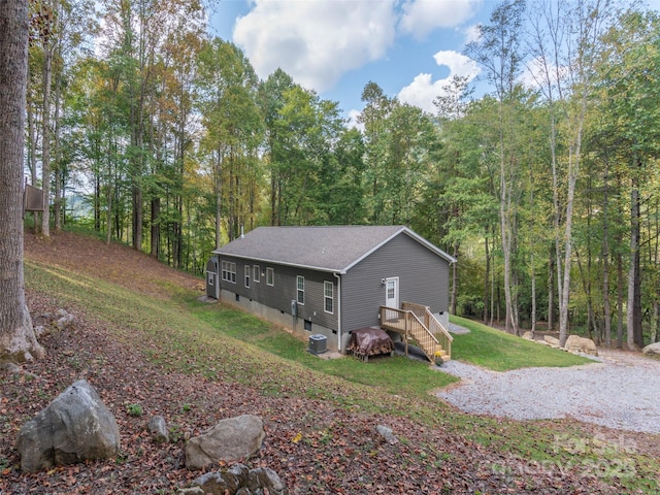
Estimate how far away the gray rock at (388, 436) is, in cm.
469.1
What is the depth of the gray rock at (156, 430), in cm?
388.7
